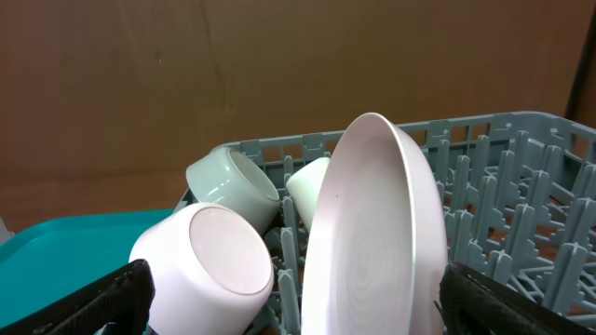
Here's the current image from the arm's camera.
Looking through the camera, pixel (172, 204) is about 0.516 metres away.
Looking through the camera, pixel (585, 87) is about 0.554 metres away.
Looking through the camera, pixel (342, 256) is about 0.249 metres away.
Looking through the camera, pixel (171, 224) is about 0.223 metres away.
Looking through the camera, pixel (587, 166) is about 0.347 metres away.
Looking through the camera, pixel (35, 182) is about 0.673 metres away.
